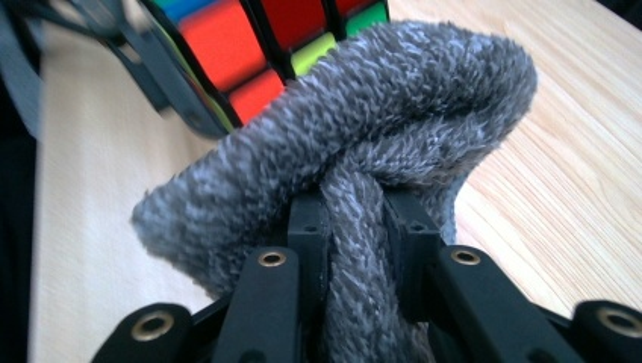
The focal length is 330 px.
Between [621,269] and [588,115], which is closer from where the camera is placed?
[621,269]

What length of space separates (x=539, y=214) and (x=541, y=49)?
21.4 cm

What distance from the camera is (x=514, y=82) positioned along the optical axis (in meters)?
0.086

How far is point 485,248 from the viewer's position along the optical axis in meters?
0.198

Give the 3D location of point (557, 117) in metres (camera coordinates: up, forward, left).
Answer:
(0.056, 0.277, -0.203)

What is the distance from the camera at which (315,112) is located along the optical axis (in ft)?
0.263

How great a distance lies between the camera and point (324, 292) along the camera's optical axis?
0.246 ft

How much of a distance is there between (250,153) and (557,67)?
14.31 inches

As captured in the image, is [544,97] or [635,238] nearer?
[635,238]

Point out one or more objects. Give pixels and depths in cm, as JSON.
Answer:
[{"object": "grey fuzzy cloth", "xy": [356, 142], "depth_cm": 8.7}]

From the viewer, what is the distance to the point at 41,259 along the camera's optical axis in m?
0.164

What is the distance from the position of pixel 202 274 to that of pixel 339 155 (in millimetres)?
48

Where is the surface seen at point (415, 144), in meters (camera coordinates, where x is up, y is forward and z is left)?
(0.010, 0.086, -0.025)

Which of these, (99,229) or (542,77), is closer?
(99,229)

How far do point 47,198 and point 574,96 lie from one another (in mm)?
410

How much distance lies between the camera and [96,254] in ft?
0.552

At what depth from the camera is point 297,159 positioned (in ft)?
0.271

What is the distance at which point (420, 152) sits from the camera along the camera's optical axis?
0.086 metres
